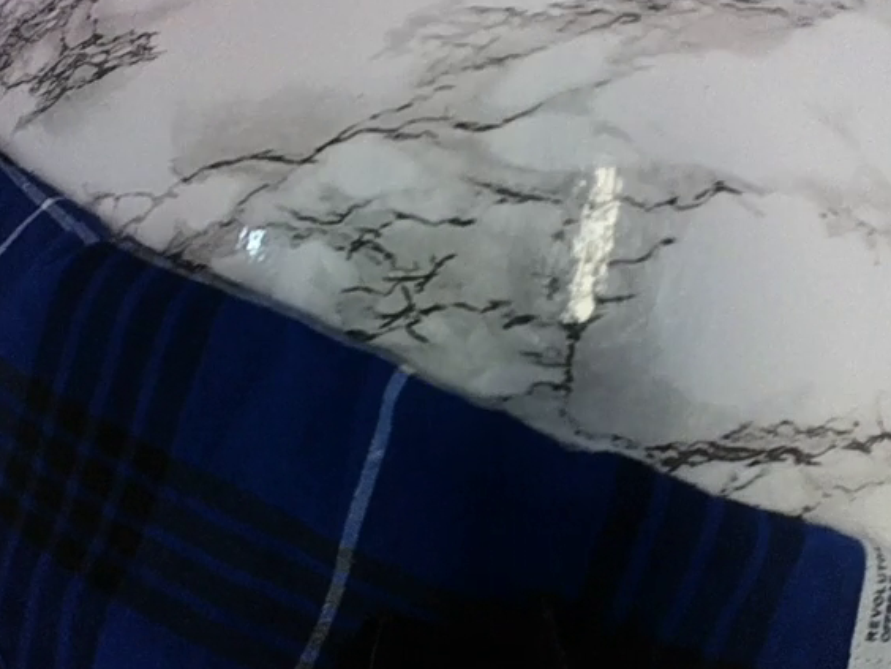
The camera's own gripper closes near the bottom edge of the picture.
Prompt: For alignment with the plaid cloth near [203, 484], would you move the gripper left or right?
Response: left

